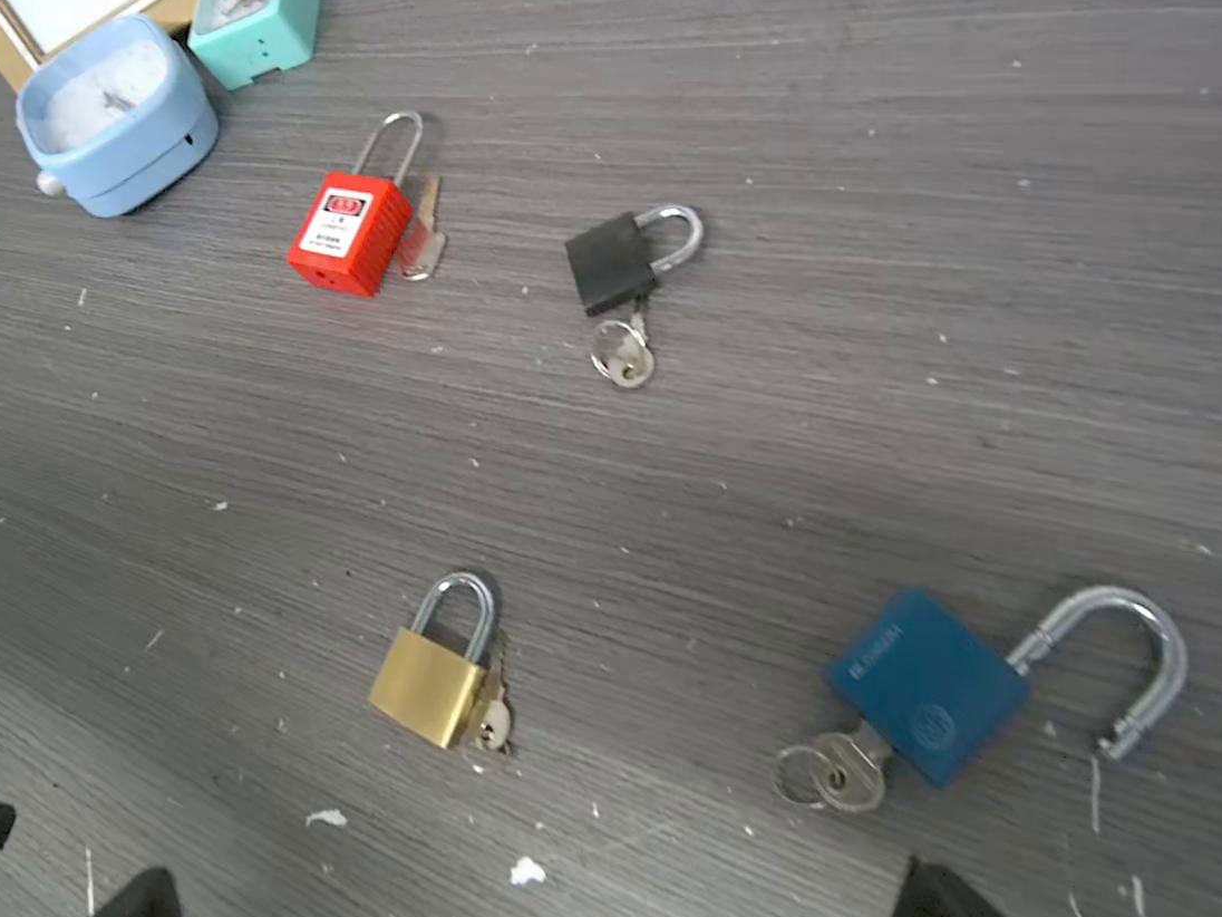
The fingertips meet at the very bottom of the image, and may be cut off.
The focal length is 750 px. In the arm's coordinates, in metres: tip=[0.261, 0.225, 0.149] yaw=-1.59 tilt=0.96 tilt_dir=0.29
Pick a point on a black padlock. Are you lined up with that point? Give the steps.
Black padlock: pixel (619, 271)
Spot straight below the gripper: (732, 866)
Gap right in the picture ≈ -0.019 m
Gap up in the picture ≈ 0.186 m
Picture right, in the arm's axes = (cos(yaw), sin(yaw)) = (cos(-1.59), sin(-1.59)) = (-0.019, -1.000)
Picture up, in the arm's axes = (-sin(yaw), cos(yaw)) = (1.000, -0.019)
Move = gap right · picture right + gap up · picture up = -0.019 · (-0.019, -1.000) + 0.186 · (1.000, -0.019) = (0.186, 0.015) m
New position = tip + move = (0.261, 0.225) + (0.186, 0.015) = (0.447, 0.240) m
Distance to move = √(0.186² + 0.015²) = 0.187 m
Lined up (within 0.02 m)? 0.187 ≥ 0.02, so no
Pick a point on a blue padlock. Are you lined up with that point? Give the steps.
Blue padlock: pixel (931, 689)
Spot straight below the gripper: (732, 866)
Gap right in the picture ≈ 0.058 m
Gap up in the picture ≈ 0.040 m
Picture right, in the arm's axes = (cos(yaw), sin(yaw)) = (cos(-1.59), sin(-1.59)) = (-0.019, -1.000)
Picture up, in the arm's axes = (-sin(yaw), cos(yaw)) = (1.000, -0.019)
Move = gap right · picture right + gap up · picture up = 0.058 · (-0.019, -1.000) + 0.040 · (1.000, -0.019) = (0.039, -0.059) m
New position = tip + move = (0.261, 0.225) + (0.039, -0.059) = (0.300, 0.166) m
Distance to move = √(0.039² + (-0.059)²) = 0.071 m
Lined up (within 0.02 m)? 0.071 ≥ 0.02, so no
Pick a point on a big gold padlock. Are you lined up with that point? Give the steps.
Big gold padlock: pixel (426, 685)
Spot straight below the gripper: (732, 866)
Gap right in the picture ≈ -0.093 m
Gap up in the picture ≈ 0.051 m
Picture right, in the arm's axes = (cos(yaw), sin(yaw)) = (cos(-1.59), sin(-1.59)) = (-0.019, -1.000)
Picture up, in the arm's axes = (-sin(yaw), cos(yaw)) = (1.000, -0.019)
Move = gap right · picture right + gap up · picture up = -0.093 · (-0.019, -1.000) + 0.051 · (1.000, -0.019) = (0.053, 0.092) m
New position = tip + move = (0.261, 0.225) + (0.053, 0.092) = (0.314, 0.317) m
Distance to move = √(0.053² + 0.092²) = 0.106 m
Lined up (within 0.02 m)? 0.106 ≥ 0.02, so no
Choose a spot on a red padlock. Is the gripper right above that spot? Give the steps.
Red padlock: pixel (343, 249)
Spot straight below the gripper: (732, 866)
Gap right in the picture ≈ -0.135 m
Gap up in the picture ≈ 0.222 m
Picture right, in the arm's axes = (cos(yaw), sin(yaw)) = (cos(-1.59), sin(-1.59)) = (-0.019, -1.000)
Picture up, in the arm's axes = (-sin(yaw), cos(yaw)) = (1.000, -0.019)
Move = gap right · picture right + gap up · picture up = -0.135 · (-0.019, -1.000) + 0.222 · (1.000, -0.019) = (0.225, 0.131) m
New position = tip + move = (0.261, 0.225) + (0.225, 0.131) = (0.486, 0.356) m
Distance to move = √(0.225² + 0.131²) = 0.260 m
Lined up (within 0.02 m)? 0.260 ≥ 0.02, so no
